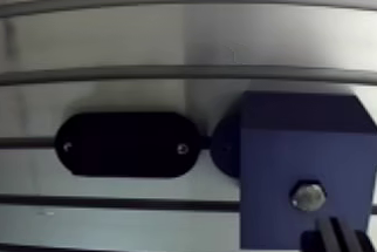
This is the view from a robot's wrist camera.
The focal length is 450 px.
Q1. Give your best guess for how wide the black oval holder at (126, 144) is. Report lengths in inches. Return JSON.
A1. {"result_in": 1.7}

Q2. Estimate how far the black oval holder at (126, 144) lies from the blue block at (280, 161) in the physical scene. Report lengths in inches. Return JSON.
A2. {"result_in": 4.5}

